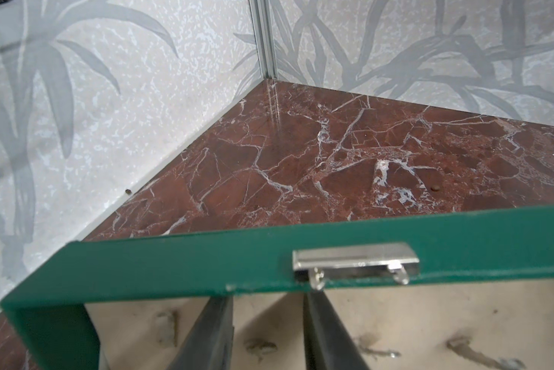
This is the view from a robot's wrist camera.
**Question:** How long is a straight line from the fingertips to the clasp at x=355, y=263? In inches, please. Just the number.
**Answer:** 1.7

